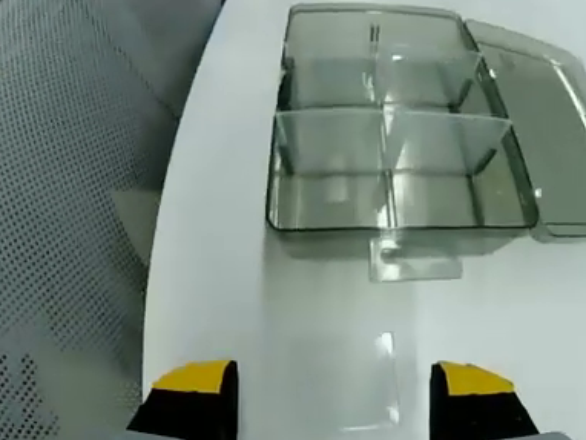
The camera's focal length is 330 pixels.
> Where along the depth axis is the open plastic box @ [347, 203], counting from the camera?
171 millimeters
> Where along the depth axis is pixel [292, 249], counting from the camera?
167 millimeters
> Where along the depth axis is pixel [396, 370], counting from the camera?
137 millimeters
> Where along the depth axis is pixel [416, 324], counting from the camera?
144 millimeters
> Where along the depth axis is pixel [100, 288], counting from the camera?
166 millimeters
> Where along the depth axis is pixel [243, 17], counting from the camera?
259 millimeters
